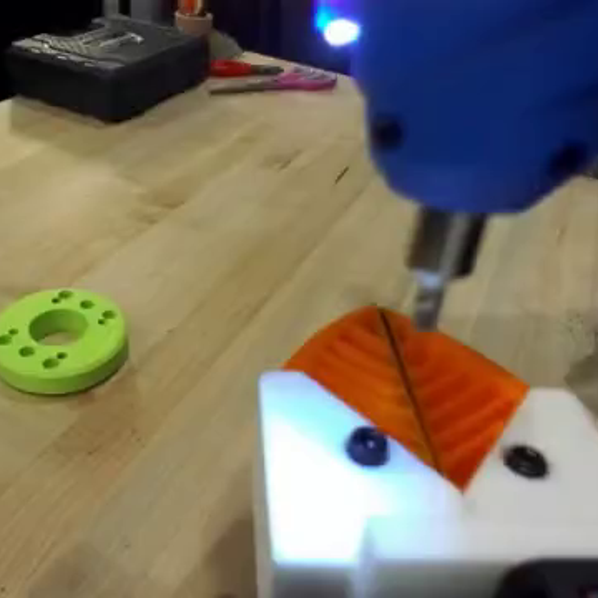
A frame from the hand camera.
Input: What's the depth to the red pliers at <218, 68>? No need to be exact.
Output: 89 cm
